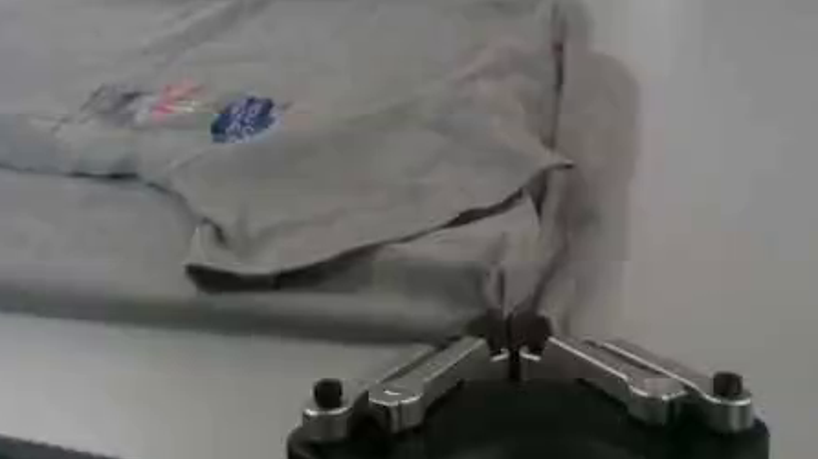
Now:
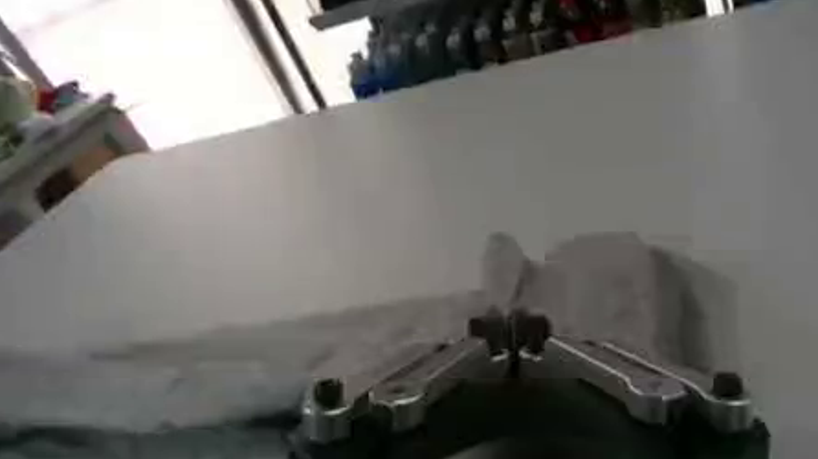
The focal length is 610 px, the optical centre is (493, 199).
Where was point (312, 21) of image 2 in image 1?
out of view
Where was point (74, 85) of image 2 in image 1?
out of view
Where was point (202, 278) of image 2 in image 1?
[96, 23]
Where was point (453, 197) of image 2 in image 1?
out of view
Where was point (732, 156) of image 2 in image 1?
[655, 0]
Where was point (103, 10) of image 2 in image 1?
out of view
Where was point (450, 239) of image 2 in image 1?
[374, 25]
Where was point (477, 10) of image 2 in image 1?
out of view
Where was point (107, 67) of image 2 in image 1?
out of view
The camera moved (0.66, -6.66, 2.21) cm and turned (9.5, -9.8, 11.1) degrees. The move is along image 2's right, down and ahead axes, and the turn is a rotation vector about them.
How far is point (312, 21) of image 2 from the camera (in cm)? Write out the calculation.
Match in image 1: out of view, so can't triangulate
Estimated depth ≈ 151.6 cm
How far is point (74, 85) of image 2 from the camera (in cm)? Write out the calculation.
Match in image 1: out of view, so can't triangulate
Estimated depth ≈ 141.7 cm
